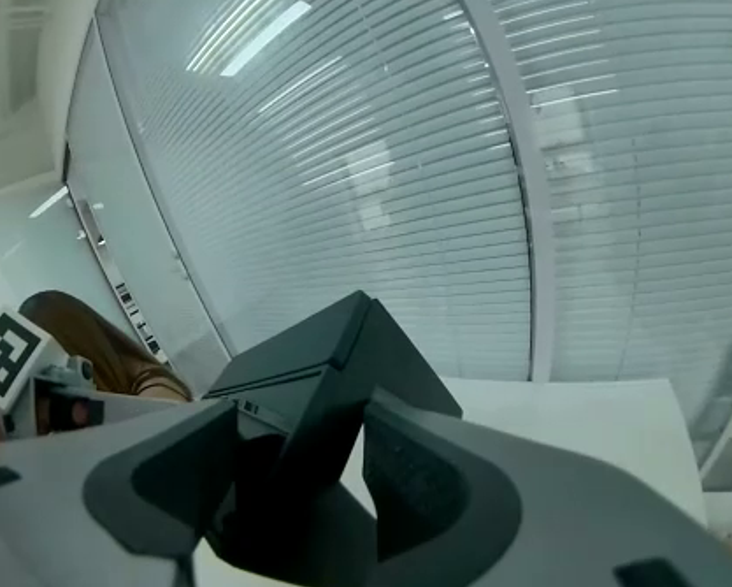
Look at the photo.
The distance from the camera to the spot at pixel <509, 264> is 44.8 centimetres.
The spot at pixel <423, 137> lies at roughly 39.8 centimetres from the camera.
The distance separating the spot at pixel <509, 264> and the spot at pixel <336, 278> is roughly 36.0 centimetres.
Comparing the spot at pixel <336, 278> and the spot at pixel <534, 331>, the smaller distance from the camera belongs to the spot at pixel <534, 331>.
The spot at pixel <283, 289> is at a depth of 70.7 centimetres.
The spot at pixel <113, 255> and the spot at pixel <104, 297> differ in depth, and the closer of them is the spot at pixel <113, 255>.
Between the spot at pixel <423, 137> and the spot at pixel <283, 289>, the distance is 51.0 centimetres.
